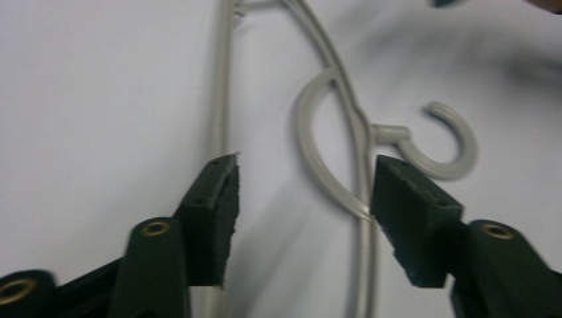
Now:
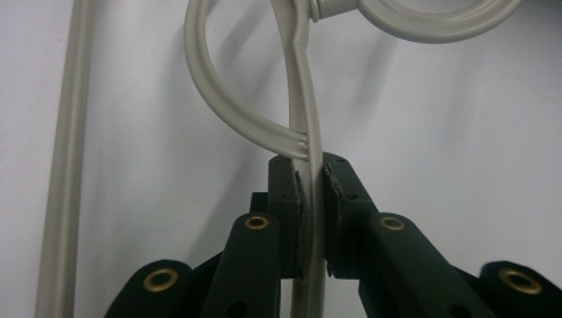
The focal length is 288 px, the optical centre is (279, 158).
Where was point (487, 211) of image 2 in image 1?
hidden
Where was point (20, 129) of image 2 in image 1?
[160, 142]
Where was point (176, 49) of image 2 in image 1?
[271, 103]
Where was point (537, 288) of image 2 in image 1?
on the gripper
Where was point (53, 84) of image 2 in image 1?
[184, 114]
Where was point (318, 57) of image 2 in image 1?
[376, 125]
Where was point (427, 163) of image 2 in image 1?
hidden
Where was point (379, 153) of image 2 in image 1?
hidden
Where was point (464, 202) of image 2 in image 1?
hidden
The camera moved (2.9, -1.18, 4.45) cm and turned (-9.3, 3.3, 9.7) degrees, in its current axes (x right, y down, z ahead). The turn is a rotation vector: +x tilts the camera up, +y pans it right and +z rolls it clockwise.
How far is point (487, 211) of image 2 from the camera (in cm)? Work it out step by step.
Same point in image 1: hidden, so can't triangulate
Depth by eye ≈ 13.8 cm
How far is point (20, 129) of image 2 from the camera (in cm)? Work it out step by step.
Same point in image 1: (160, 142)
Lens distortion: small
Without the rotation = (160, 142) rotated by (9.3, -3.3, -9.7) degrees = (133, 116)
Parallax in x = 133 - 20 = 113 px
Pixels from centre = 133 - 279 = -146 px
Depth = (focal length × move right - pixels from centre × move ahead) / parallax = (288 × 2.9 - (-146) × 4.45) / 113 = (835.2 - (-649.7)) / 113 = 1484.9 / 113 = 13.1 cm
